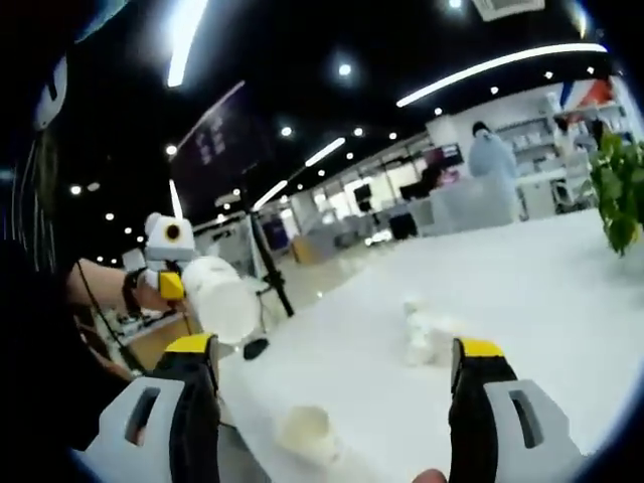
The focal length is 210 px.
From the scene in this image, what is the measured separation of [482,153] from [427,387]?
226.4cm

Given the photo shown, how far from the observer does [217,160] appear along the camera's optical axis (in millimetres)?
654

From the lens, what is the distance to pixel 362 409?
265 millimetres

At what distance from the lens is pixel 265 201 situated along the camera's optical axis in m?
5.218

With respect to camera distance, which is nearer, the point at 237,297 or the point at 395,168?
the point at 237,297

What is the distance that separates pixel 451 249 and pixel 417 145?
503.9cm

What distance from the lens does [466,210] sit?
96.6 cm

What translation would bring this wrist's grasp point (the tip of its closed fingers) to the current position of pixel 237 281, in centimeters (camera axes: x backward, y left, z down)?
(-2.8, 8.6, -2.7)

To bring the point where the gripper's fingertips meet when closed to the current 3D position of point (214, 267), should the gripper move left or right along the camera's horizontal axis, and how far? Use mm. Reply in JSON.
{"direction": "left", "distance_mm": 122}

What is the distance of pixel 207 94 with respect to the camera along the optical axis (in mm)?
1704

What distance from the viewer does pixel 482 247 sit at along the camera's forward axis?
0.696 metres

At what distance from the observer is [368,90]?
2.838 metres

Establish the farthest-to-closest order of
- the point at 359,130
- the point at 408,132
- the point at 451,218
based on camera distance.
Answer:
the point at 408,132, the point at 359,130, the point at 451,218

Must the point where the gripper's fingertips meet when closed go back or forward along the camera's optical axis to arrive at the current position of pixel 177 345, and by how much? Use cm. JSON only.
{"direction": "back", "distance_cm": 5.6}

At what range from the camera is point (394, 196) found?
5246mm

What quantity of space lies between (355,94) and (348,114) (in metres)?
0.612

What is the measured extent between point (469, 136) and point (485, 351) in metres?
5.232

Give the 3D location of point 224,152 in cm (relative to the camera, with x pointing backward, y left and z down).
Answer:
(-63.5, 38.1, -32.8)

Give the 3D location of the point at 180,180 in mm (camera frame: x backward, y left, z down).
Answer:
(-765, 697, -297)

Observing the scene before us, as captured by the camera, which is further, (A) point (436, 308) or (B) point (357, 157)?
(B) point (357, 157)

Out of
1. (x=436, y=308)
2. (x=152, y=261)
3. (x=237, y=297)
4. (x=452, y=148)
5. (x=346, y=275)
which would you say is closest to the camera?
(x=237, y=297)

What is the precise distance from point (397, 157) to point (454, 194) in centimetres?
467.8

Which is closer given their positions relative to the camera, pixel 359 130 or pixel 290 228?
pixel 359 130

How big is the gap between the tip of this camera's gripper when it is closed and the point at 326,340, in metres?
0.437

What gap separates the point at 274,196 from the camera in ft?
17.145

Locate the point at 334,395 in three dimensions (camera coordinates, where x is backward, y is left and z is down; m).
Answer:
(-0.315, -0.003, 0.270)

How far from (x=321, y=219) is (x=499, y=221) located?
15.353ft
